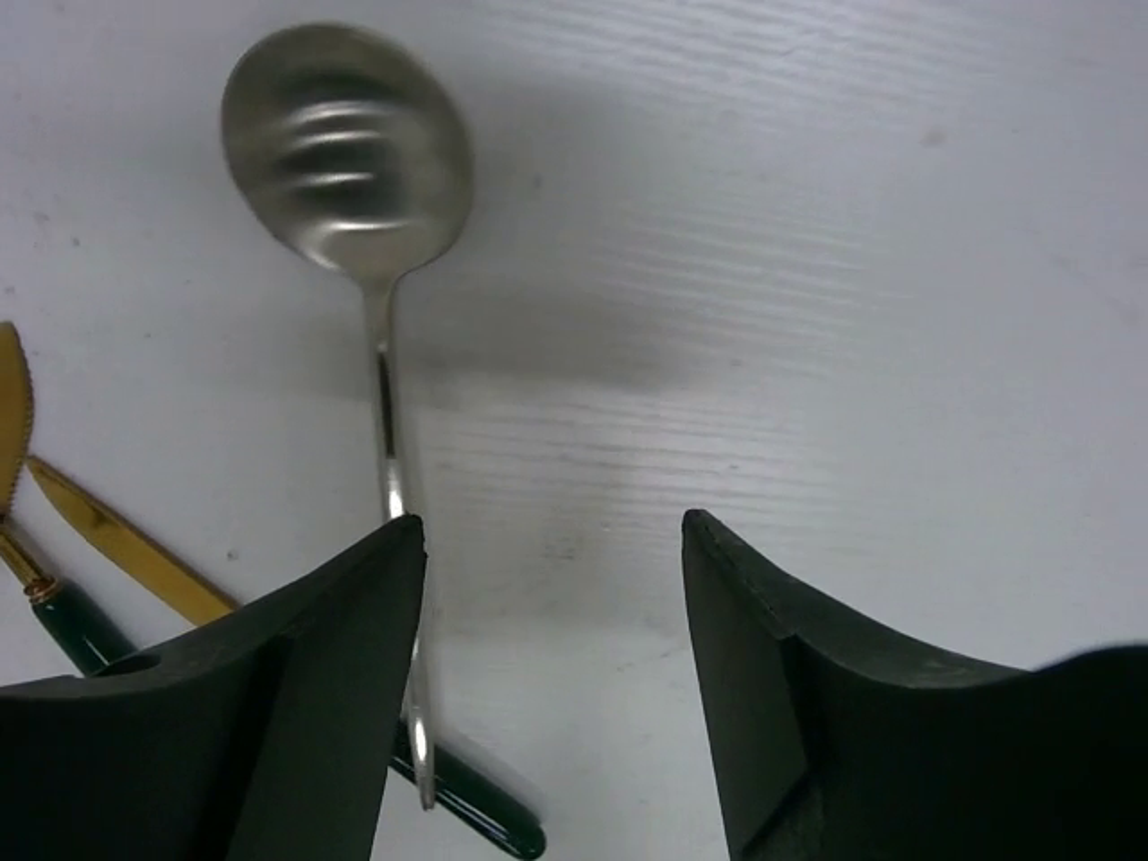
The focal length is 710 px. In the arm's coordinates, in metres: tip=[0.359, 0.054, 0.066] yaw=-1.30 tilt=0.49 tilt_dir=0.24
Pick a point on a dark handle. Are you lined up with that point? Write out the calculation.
Dark handle: at (65, 610)
Spot straight below the gripper: (554, 458)
Offset right in the picture ≈ -0.136 m
Offset up in the picture ≈ -0.042 m
Picture right, in the arm's axes = (cos(yaw), sin(yaw)) = (cos(-1.30), sin(-1.30)) = (0.267, -0.964)
Picture up, in the arm's axes = (-sin(yaw), cos(yaw)) = (0.964, 0.267)
Move = offset right × picture right + offset up × picture up = -0.136 × (0.267, -0.964) + (-0.042) × (0.964, 0.267) = (-0.077, 0.120) m
Target = tip + move = (0.359, 0.054) + (-0.077, 0.120) = (0.282, 0.174) m
Length of the move = √((-0.077)² + 0.120²) = 0.143 m
Lined up (within 0.02 m)? 0.143 ≥ 0.02, so no
